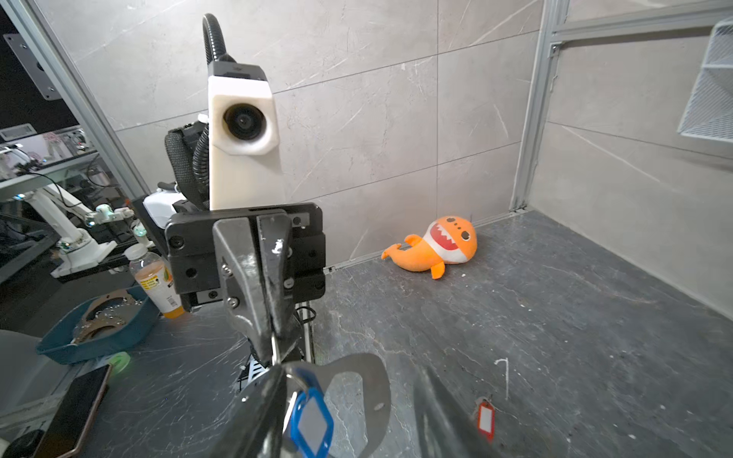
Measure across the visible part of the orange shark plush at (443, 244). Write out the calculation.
Physical size ≈ 19.1 cm
Opposite edges: (403, 269), (473, 227)
Size in the image = √((473 - 403)² + (269 - 227)²) = 82 px
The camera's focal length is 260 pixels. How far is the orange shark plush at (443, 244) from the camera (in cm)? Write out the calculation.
Depth = focal length × physical size / size in the image = 260 × 19.1 / 82 = 60.6 cm
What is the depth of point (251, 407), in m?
0.07
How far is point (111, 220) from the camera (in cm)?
96.1
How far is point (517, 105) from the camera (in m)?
0.71
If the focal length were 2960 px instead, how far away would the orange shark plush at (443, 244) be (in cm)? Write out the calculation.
Depth = focal length × physical size / size in the image = 2960 × 19.1 / 82 = 689.5 cm
